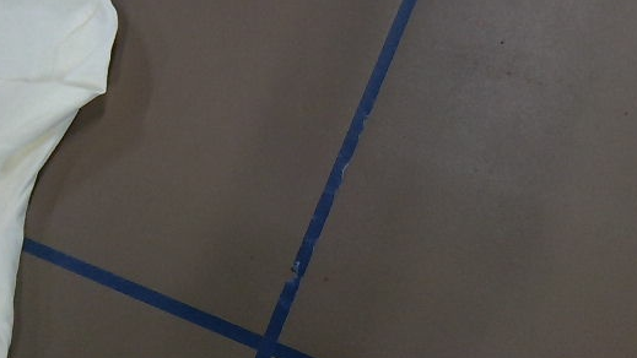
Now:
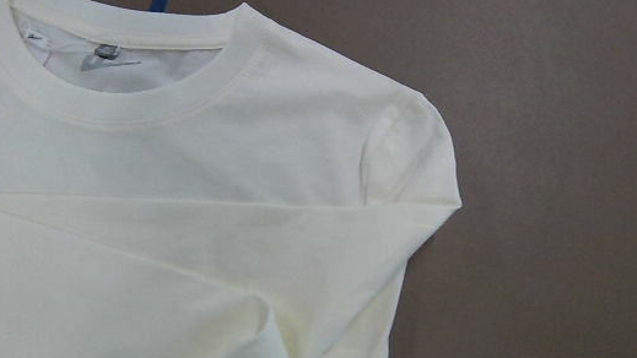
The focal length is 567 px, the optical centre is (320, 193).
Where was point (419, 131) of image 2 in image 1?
[100, 28]
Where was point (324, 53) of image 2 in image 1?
out of view
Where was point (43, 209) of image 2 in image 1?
out of view
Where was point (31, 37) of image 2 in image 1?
out of view
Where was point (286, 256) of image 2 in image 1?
out of view
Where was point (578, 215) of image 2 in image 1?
[218, 114]
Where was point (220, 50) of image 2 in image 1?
out of view
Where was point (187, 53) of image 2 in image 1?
out of view
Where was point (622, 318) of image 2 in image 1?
[228, 202]
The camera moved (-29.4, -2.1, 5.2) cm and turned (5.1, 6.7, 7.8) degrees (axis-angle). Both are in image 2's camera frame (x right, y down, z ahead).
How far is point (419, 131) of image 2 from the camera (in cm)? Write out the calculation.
Match in image 1: (100, 28)
Lens distortion: small
With the camera's turn undone = (100, 28) rotated by (-5.1, -6.7, -7.8) degrees = (7, 111)
Disparity in x = 7 - 419 = -412 px
Pixels from centre = 7 - 320 = -313 px
Depth = (focal length * move right - pixels from centre * move ahead) / disparity = (567 * (-29.4) - (-313) * 5.2) / (-412) = (-16669.8 - (-1627.6)) / (-412) = -15042.2 / (-412) = 36.5 cm
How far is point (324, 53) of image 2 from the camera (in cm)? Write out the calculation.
Match in image 1: out of view, so can't triangulate
Depth: about 38.5 cm
